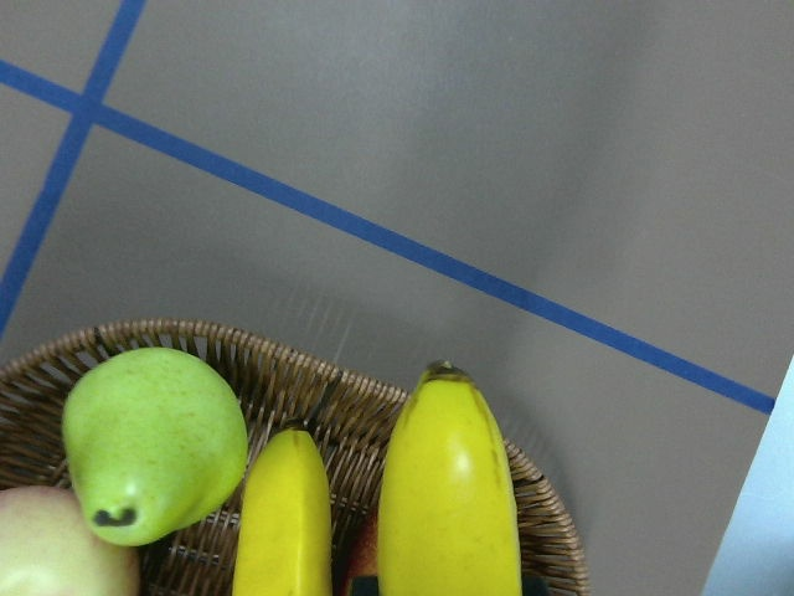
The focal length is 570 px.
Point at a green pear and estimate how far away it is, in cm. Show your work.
Position in the image: (155, 440)
Opposite edges: (122, 352), (186, 526)
Size in the image = √((186 - 122)² + (526 - 352)²) = 185 px
Physical size ≈ 7.1 cm
Distance = focal length · physical size / size in the image = 570 · 7.1 / 185 = 21.9 cm
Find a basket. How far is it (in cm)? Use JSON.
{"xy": [279, 381], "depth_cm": 26.2}
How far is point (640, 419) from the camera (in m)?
0.32
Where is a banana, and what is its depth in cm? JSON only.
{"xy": [448, 524], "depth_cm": 14.0}
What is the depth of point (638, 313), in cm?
31.7
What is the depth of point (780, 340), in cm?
33.0
